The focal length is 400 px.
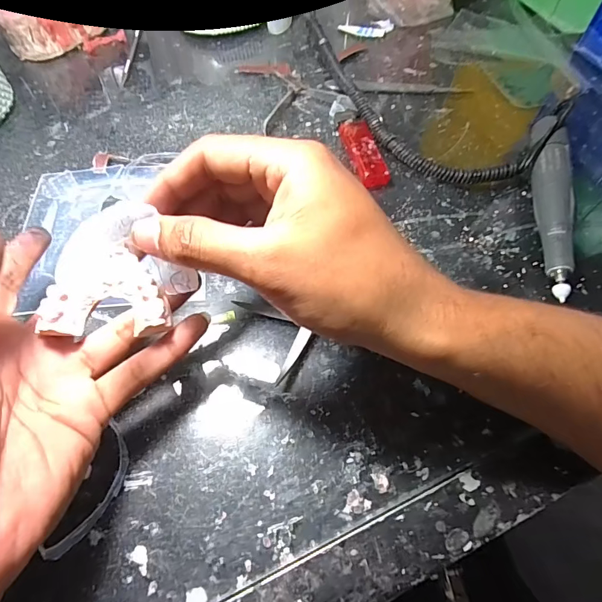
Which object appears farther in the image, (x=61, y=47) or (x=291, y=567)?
(x=61, y=47)

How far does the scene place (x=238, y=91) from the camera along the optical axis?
0.382 metres

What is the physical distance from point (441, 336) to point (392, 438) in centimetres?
9.0

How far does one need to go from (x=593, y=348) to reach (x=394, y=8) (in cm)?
42.8

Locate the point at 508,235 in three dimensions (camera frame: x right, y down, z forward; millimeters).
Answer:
(154, -49, 300)

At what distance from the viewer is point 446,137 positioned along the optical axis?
355 mm

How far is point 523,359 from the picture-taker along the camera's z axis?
0.161 m

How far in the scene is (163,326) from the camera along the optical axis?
0.197m

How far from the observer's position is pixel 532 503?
21.1 cm

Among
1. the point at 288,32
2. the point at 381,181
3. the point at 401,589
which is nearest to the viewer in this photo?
the point at 401,589

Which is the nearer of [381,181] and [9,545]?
[9,545]

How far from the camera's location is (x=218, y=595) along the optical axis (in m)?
0.190

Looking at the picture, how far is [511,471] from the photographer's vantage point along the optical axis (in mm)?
221

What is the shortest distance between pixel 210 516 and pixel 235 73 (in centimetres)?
38.1

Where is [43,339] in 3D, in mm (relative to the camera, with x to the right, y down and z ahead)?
(-123, 18, 193)

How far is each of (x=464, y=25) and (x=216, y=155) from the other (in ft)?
1.394

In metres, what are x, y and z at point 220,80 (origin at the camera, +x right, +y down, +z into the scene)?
(-0.078, -0.212, 0.389)

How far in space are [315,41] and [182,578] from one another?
0.465 meters

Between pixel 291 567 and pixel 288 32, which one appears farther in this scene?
pixel 288 32

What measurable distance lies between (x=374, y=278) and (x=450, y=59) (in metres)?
0.368

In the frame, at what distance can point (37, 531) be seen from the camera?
0.507 ft

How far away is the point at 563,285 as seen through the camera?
262 millimetres

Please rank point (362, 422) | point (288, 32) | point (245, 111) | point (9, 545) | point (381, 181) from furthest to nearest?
point (288, 32)
point (245, 111)
point (381, 181)
point (362, 422)
point (9, 545)
